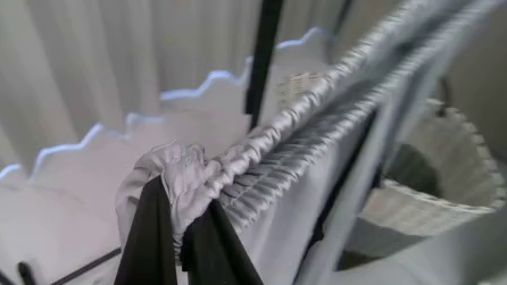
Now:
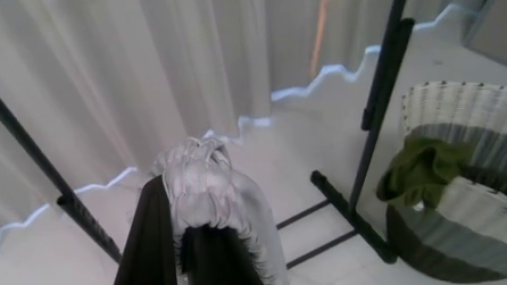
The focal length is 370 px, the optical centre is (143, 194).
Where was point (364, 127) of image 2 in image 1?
[245, 108]
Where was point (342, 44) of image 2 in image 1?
[227, 52]
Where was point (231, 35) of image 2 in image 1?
[117, 23]
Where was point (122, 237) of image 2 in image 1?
out of view
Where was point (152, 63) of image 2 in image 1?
[30, 43]
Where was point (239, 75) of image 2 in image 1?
[127, 69]
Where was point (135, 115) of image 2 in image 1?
[13, 104]
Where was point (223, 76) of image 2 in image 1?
[110, 67]
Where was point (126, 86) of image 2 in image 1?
[0, 68]
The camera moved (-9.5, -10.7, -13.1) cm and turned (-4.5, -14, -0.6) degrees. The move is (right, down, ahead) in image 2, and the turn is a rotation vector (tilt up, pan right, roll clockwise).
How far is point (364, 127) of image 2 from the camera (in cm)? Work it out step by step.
Same point in image 1: (245, 108)
Lens distortion: small
Corrected for the turn = (245, 108) rotated by (4.5, 14, 0.6) degrees = (357, 67)
Disparity in y = 67 - 127 = -60 px
Pixels from centre = 67 - 194 = -127 px
Depth = (focal length * move down - pixels from centre * move ahead) / disparity = (370 * (-10.7) - (-127) * (-13.1)) / (-60) = (-3959 - 1663.7) / (-60) = -5622.7 / (-60) = 93.7 cm
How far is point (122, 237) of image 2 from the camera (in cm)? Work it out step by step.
Same point in image 1: out of view, so can't triangulate
Depth by eye ~ 149.0 cm
